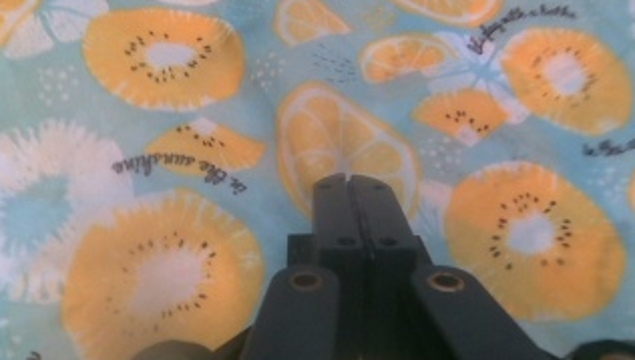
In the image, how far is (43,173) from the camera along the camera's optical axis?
118 mm

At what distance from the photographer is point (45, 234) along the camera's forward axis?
0.11 meters

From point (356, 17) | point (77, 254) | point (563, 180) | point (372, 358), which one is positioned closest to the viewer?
point (372, 358)

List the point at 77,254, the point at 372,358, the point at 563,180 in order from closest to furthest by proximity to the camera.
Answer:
the point at 372,358
the point at 77,254
the point at 563,180

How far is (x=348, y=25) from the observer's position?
15.9 cm

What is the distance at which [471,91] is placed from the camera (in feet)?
0.48

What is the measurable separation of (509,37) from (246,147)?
0.10m

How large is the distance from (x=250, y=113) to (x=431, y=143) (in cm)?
5.5

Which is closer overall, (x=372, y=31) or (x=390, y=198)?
(x=390, y=198)

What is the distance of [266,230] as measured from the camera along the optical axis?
11.3cm

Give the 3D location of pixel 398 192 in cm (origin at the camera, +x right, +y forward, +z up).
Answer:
(2.3, 12.3, -0.3)

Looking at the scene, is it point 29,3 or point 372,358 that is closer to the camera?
point 372,358

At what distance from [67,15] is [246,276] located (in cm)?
11.2

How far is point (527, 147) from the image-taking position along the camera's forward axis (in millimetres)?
136

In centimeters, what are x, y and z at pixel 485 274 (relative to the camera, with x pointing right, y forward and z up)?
(4.3, 11.3, -2.4)

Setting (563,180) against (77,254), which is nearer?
(77,254)

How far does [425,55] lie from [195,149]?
3.33 inches

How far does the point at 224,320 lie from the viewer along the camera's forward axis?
10.1cm

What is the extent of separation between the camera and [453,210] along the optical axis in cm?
12.2

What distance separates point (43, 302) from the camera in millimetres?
101

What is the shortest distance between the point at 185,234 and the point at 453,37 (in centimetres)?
11.5

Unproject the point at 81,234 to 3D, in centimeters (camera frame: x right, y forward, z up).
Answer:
(-6.0, 11.0, -1.4)
